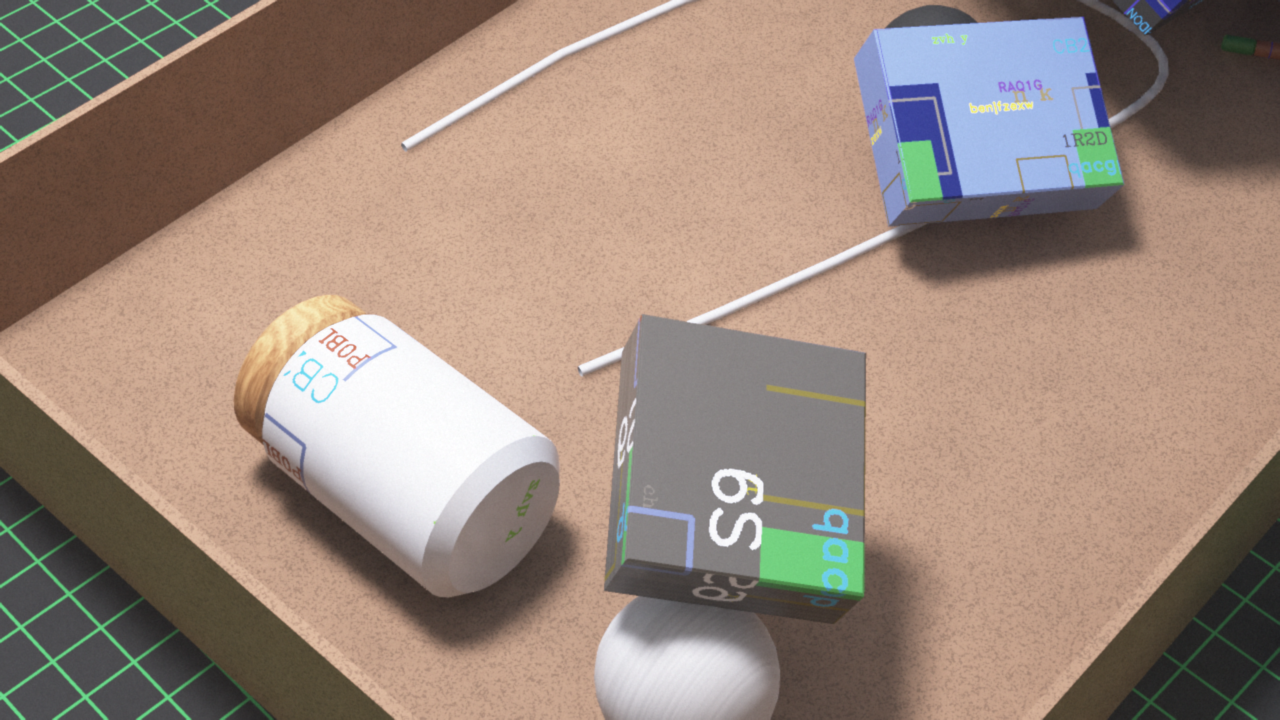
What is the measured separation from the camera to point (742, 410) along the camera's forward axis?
554 mm

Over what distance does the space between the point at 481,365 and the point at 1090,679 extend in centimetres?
25.9

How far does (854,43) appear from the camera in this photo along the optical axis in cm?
81.5

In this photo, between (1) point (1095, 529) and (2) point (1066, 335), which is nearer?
(1) point (1095, 529)

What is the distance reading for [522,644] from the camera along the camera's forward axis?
0.61 metres

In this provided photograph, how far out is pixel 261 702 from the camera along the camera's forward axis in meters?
0.59

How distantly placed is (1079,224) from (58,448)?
1.311 feet

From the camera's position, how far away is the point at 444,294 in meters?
0.71

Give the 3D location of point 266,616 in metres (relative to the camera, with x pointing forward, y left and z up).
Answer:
(0.537, 0.108, -0.074)

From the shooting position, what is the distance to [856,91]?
2.604 ft

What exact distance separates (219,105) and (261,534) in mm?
183

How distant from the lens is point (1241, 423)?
0.68 m

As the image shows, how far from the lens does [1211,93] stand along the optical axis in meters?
0.80

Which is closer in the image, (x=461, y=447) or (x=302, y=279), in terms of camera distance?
(x=461, y=447)

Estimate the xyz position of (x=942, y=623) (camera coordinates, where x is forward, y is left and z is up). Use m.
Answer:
(0.616, -0.100, -0.087)

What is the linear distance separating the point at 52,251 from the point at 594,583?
24.5 centimetres

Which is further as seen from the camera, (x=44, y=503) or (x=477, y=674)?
(x=44, y=503)

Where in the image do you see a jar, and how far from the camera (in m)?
(398,444), 0.587 m
